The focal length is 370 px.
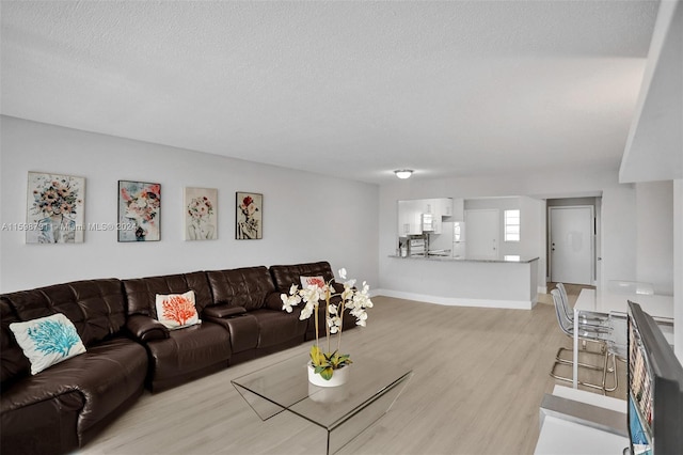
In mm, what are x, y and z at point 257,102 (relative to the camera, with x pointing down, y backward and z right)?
(-991, -2932, -662)

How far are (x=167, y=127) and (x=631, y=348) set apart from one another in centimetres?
388

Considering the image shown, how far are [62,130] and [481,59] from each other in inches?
150

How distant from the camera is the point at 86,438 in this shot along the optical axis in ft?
8.16

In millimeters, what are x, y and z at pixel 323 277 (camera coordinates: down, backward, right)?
(792, -5918, -281)

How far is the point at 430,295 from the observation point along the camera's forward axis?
7398 millimetres

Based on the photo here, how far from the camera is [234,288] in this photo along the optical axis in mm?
4668

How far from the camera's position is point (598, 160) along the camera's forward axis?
17.1 feet

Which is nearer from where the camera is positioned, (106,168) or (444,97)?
(444,97)

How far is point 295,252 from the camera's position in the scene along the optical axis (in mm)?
6137

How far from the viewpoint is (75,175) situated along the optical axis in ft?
12.1

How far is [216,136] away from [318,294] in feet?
7.45

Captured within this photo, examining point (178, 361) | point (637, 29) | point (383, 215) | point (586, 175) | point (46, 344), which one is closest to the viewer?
point (637, 29)

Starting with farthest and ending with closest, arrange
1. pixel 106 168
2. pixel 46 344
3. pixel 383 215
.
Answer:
pixel 383 215 > pixel 106 168 > pixel 46 344

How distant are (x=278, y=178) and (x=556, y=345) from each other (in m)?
4.47

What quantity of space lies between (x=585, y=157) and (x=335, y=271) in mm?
4294

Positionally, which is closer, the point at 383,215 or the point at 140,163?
the point at 140,163

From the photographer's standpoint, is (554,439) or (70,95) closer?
(554,439)

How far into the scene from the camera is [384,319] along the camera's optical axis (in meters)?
5.94

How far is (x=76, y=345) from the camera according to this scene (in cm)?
291

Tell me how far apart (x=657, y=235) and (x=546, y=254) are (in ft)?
14.9

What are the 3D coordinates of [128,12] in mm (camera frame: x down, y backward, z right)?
(-1007, -1736, -997)

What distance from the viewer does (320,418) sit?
7.11 feet
